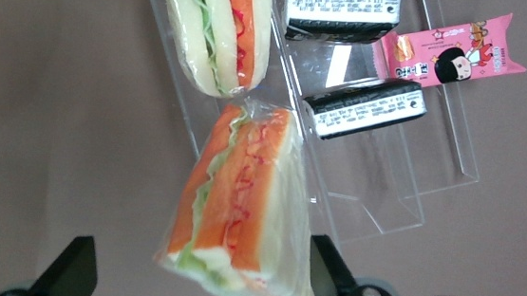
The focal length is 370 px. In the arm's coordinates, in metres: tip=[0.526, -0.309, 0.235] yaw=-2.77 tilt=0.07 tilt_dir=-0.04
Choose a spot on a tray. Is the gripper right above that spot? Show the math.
Tray: pixel (369, 178)
Spot straight below the gripper: (206, 238)
Offset right in the picture ≈ 0.142 m
Offset up in the picture ≈ -0.044 m, after correcting for the viewing angle (in raw pixels, the point is above the landing spot)
Picture right, in the arm's axes = (cos(yaw), sin(yaw)) = (cos(-2.77), sin(-2.77)) = (-0.932, -0.363)
Picture up, in the arm's axes = (-sin(yaw), cos(yaw)) = (0.363, -0.932)
Move = offset right · picture right + offset up · picture up = 0.142 · (-0.932, -0.363) + (-0.044) · (0.363, -0.932) = (-0.148, -0.011) m
New position = tip + move = (0.526, -0.309) + (-0.148, -0.011) = (0.378, -0.320) m
Length of the move = √((-0.148)² + (-0.011)²) = 0.148 m
Lined up (within 0.02 m)? 0.148 ≥ 0.02, so no
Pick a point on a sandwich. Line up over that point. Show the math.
Sandwich: pixel (238, 240)
Spot straight below the gripper: (206, 238)
Offset right in the picture ≈ 0.014 m
Offset up in the picture ≈ 0.002 m
Picture right, in the arm's axes = (cos(yaw), sin(yaw)) = (cos(-2.77), sin(-2.77)) = (-0.932, -0.363)
Picture up, in the arm's axes = (-sin(yaw), cos(yaw)) = (0.363, -0.932)
Move = offset right · picture right + offset up · picture up = 0.014 · (-0.932, -0.363) + 0.002 · (0.363, -0.932) = (-0.012, -0.007) m
New position = tip + move = (0.526, -0.309) + (-0.012, -0.007) = (0.514, -0.316) m
Length of the move = √((-0.012)² + (-0.007)²) = 0.014 m
Lined up before moving (within 0.02 m)? 0.014 < 0.02, so yes
